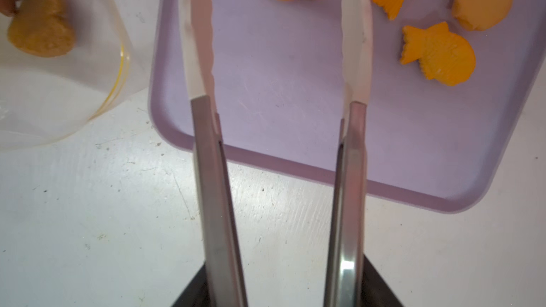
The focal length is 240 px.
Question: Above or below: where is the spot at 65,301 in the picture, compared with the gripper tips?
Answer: below

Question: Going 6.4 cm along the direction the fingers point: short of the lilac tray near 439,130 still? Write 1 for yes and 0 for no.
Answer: 1

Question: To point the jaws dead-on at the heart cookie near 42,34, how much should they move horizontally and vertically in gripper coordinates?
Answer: 19.2 cm to the left / 6.6 cm up

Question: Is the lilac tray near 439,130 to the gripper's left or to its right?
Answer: right

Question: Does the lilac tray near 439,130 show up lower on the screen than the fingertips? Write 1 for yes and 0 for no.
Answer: 0

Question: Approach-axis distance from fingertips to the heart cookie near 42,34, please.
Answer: 12.8 cm

